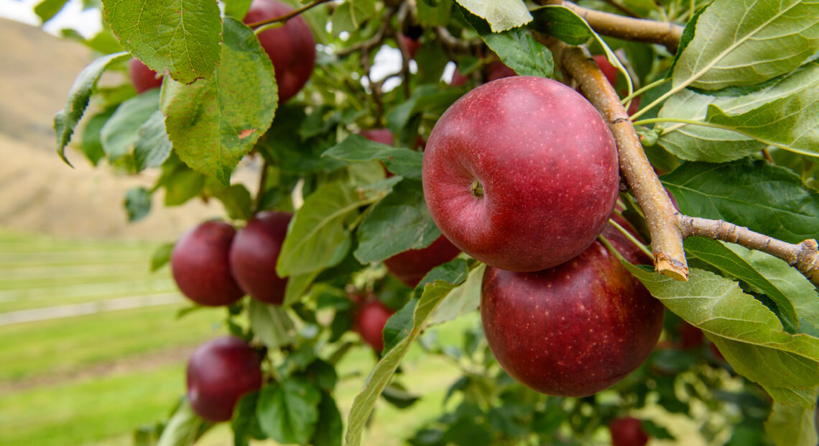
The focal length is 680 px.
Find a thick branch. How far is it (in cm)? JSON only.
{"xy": [629, 158], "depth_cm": 27.2}
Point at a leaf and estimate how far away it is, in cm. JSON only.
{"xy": [222, 106], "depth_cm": 29.9}
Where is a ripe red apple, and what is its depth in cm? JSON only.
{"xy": [521, 173], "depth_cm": 25.6}
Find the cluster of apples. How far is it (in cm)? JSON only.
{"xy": [540, 234], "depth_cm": 26.1}
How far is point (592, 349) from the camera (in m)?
0.295
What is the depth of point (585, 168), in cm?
25.5
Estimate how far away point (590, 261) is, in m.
0.300
